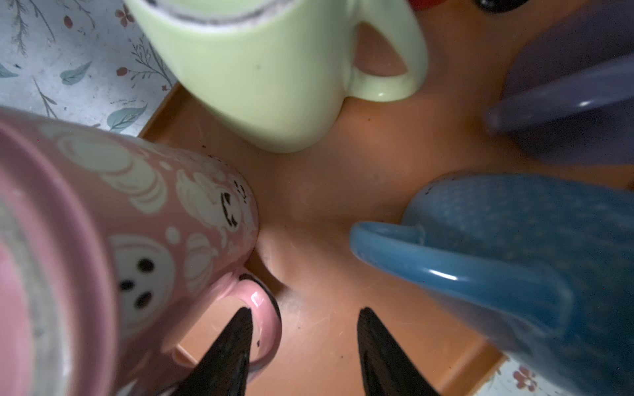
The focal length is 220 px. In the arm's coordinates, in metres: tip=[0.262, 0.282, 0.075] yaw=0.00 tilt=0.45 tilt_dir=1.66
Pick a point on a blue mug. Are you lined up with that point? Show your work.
Blue mug: pixel (516, 248)
Going straight down, the gripper lands at: (307, 268)
Gap right in the picture: about 0.073 m
Gap up in the picture: about 0.033 m
Picture right, in the arm's axes = (cos(yaw), sin(yaw)) = (cos(0.00), sin(0.00)) = (1.000, 0.000)
Picture up, in the arm's axes = (-sin(yaw), cos(yaw)) = (0.000, 1.000)
Move = gap right * picture right + gap up * picture up = 0.073 * (1.000, 0.000) + 0.033 * (0.000, 1.000) = (0.073, 0.033) m
Goal = tip + move = (0.262, 0.282) + (0.073, 0.033) = (0.335, 0.315) m
Length of the move = sqrt(0.073^2 + 0.033^2) = 0.080 m
Lined up (within 0.02 m)? 0.080 >= 0.02, so no
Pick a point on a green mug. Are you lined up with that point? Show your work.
Green mug: pixel (261, 56)
Going straight down, the gripper lands at: (307, 268)
Gap right in the picture: about -0.009 m
Gap up in the picture: about 0.083 m
Picture right, in the arm's axes = (cos(yaw), sin(yaw)) = (cos(0.00), sin(0.00)) = (1.000, 0.000)
Picture up, in the arm's axes = (-sin(yaw), cos(yaw)) = (0.000, 1.000)
Move = gap right * picture right + gap up * picture up = -0.009 * (1.000, 0.000) + 0.083 * (0.000, 1.000) = (-0.009, 0.083) m
Goal = tip + move = (0.262, 0.282) + (-0.009, 0.083) = (0.253, 0.365) m
Length of the move = sqrt((-0.009)^2 + 0.083^2) = 0.083 m
Lined up (within 0.02 m)? 0.083 >= 0.02, so no
